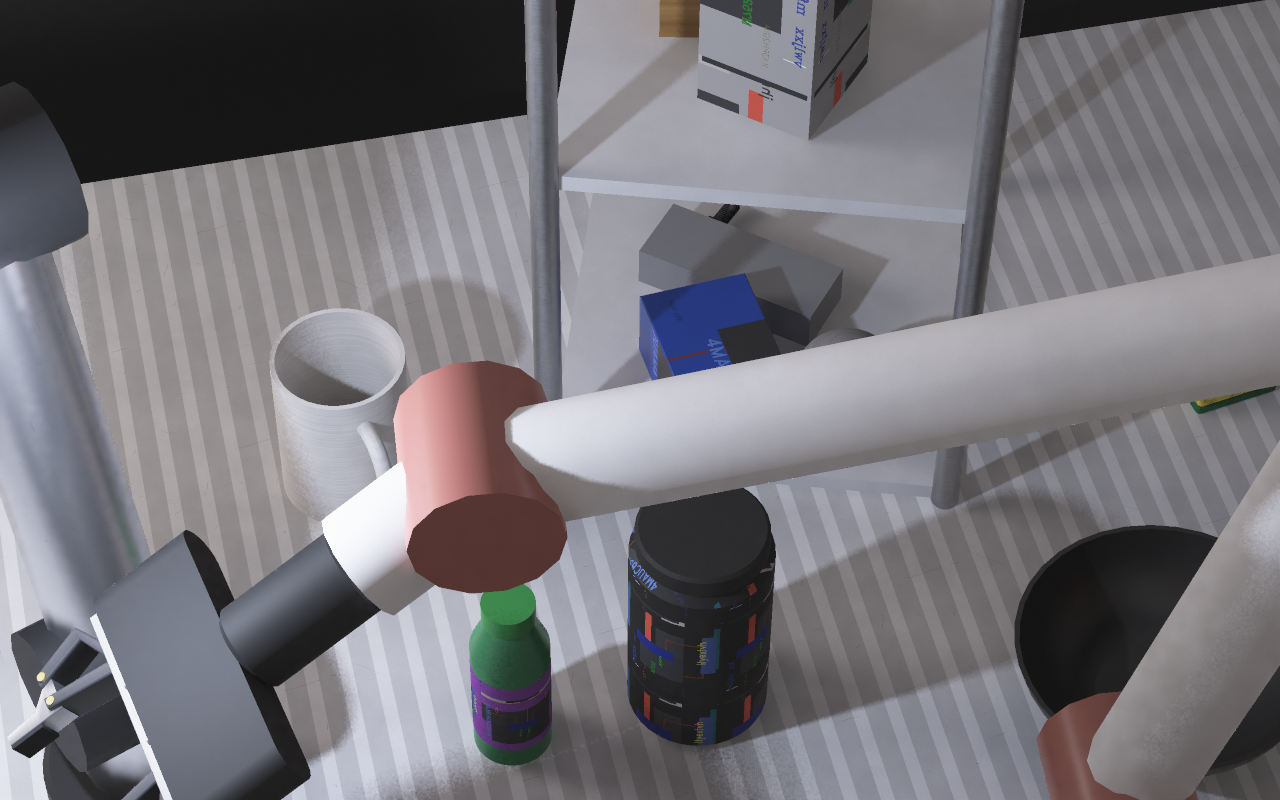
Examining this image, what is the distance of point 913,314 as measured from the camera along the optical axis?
2.007 m

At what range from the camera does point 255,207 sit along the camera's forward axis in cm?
207.8

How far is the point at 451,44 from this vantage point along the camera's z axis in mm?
2216

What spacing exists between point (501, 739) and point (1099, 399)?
526 mm

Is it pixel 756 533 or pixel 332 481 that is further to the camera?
pixel 332 481

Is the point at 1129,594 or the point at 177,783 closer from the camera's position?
the point at 177,783

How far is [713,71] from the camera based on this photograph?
5.804 ft

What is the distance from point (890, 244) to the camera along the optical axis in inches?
80.56

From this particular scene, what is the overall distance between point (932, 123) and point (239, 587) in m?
0.487

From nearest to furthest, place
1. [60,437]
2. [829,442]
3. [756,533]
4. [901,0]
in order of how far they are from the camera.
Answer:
[829,442] → [60,437] → [756,533] → [901,0]

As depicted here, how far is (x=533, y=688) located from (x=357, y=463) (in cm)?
20.0

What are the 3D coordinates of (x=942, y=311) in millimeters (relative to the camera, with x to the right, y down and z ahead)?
(190, -56, 2009)

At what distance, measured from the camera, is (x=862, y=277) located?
2.027 metres

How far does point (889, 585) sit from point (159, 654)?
53.7cm

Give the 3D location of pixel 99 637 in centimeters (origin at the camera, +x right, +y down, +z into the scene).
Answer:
(-25.7, 11.3, 151.9)

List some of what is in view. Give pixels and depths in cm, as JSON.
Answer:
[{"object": "block", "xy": [730, 250], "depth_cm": 200.4}, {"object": "jar", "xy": [700, 616], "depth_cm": 170.6}]

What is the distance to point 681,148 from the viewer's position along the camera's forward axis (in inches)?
69.51

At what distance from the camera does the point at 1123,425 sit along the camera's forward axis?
6.439 ft
